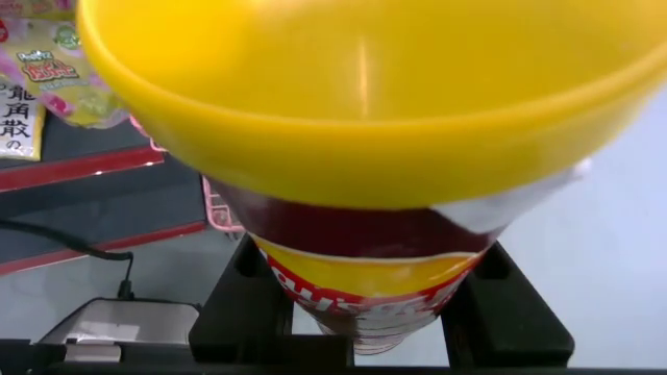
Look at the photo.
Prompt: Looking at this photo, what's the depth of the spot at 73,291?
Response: 39 inches.

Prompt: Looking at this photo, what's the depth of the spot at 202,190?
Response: 42 inches.

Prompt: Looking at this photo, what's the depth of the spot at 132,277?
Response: 40 inches.

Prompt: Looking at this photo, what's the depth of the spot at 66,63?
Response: 21 inches.

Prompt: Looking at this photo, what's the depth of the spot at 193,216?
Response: 40 inches.

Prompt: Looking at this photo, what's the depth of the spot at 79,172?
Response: 26 inches.

